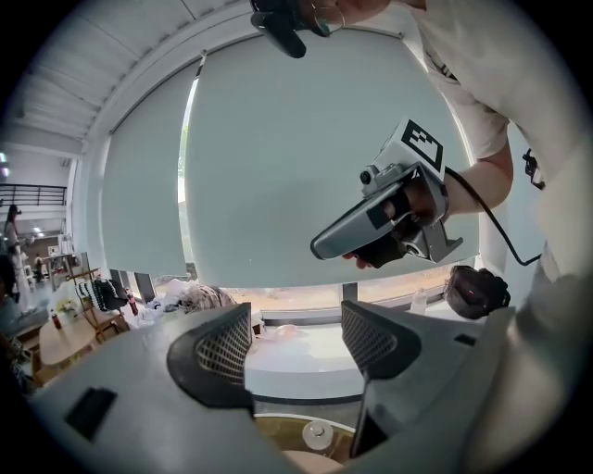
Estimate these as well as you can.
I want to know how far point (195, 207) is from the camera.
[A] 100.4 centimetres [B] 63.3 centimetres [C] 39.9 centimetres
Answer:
[B] 63.3 centimetres
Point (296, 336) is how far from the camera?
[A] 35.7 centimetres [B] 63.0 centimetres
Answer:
[B] 63.0 centimetres
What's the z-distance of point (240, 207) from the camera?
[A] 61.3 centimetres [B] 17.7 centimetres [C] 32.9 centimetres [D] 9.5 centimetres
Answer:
[A] 61.3 centimetres
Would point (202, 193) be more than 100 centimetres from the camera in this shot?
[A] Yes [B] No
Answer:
[B] No
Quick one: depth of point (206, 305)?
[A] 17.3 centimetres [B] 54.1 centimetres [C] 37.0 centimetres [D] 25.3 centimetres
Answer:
[B] 54.1 centimetres
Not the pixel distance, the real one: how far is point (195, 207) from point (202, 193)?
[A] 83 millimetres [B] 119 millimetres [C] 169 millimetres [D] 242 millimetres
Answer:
[A] 83 millimetres
